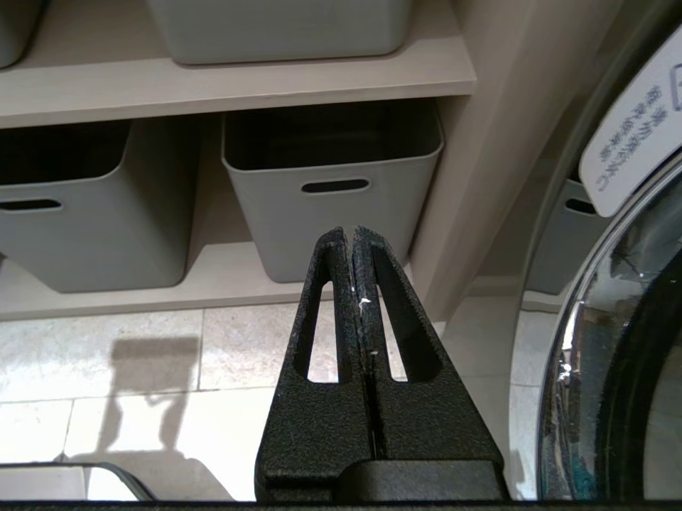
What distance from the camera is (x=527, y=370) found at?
1.100ft

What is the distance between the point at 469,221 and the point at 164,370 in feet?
1.790

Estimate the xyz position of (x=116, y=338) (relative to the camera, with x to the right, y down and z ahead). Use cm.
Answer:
(-39.3, 14.4, 77.8)

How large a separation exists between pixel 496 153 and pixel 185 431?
60.3cm

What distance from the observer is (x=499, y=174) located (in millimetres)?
466

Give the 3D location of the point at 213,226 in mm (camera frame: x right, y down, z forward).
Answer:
(-238, -54, 843)

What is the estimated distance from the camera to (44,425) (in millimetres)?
706

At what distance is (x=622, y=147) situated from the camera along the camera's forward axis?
0.235m

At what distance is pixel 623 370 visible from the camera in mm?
285

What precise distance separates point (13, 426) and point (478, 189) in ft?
2.574

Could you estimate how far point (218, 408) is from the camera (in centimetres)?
72.9

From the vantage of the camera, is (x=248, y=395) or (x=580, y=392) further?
(x=248, y=395)

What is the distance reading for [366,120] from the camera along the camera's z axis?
0.868 metres

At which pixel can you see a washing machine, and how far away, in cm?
(658, 341), 27.1 cm

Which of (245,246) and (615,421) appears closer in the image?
(615,421)

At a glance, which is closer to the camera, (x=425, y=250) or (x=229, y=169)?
(x=229, y=169)

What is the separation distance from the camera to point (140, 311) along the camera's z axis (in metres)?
0.799

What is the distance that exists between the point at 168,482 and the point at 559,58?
0.724 metres
